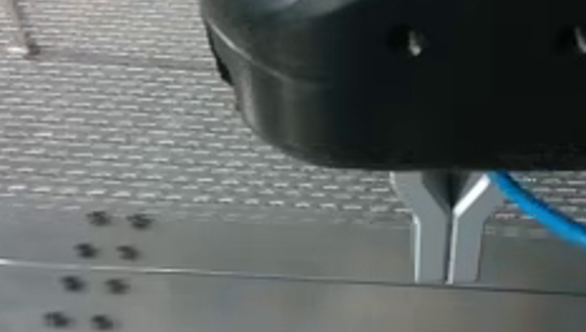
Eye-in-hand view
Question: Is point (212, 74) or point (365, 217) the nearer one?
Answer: Point (365, 217) is nearer the lens.

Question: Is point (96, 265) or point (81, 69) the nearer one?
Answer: Point (96, 265) is nearer the lens.

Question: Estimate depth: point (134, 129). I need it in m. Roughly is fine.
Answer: I'd estimate 0.67 m.

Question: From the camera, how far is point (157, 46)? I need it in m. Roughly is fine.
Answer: It's 0.75 m away.

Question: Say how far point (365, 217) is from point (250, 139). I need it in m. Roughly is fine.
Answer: Estimated: 0.13 m.

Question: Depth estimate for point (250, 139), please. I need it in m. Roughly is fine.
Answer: 0.65 m, roughly.

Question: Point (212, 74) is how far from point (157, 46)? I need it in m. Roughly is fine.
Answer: Straight line: 0.07 m.

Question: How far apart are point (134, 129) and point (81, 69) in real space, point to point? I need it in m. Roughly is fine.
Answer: approx 0.10 m

